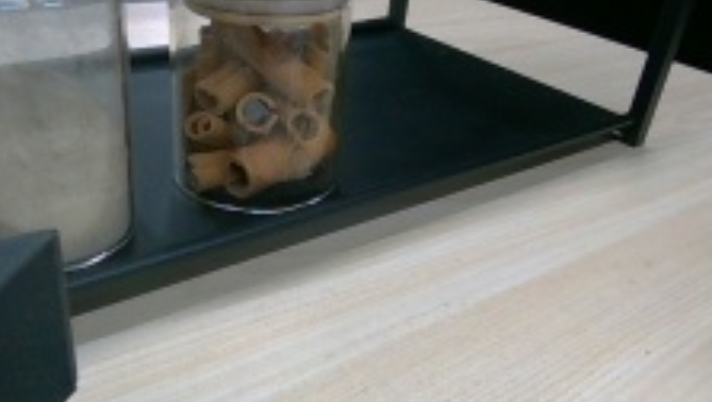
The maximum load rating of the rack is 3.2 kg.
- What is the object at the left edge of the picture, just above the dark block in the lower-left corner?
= It is a clear container filled with a pale, greyish substance.
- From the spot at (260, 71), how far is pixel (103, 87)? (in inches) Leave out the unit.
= 2.8
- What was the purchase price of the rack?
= The photo cannot show that.
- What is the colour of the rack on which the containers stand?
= Black or very dark grey
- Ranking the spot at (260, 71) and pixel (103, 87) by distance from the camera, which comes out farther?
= spot at (260, 71)
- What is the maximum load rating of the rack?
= The maximum load rating of the rack is 3.2 kg.
